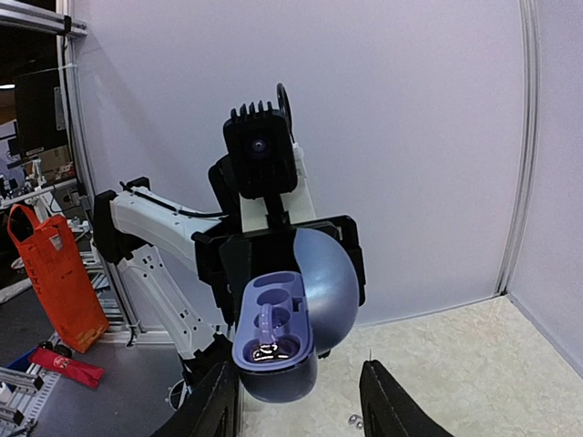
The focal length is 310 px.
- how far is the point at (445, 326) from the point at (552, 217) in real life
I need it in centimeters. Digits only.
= 37.4
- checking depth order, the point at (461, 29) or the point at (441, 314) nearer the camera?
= point at (461, 29)
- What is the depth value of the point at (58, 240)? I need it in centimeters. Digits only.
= 56.6
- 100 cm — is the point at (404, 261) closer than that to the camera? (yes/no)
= Yes
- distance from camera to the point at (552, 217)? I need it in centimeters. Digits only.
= 55.9
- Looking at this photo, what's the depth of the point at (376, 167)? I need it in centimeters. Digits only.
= 61.3
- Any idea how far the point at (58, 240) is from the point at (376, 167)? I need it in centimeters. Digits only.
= 72.1
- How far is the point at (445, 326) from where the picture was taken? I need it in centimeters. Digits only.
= 65.2
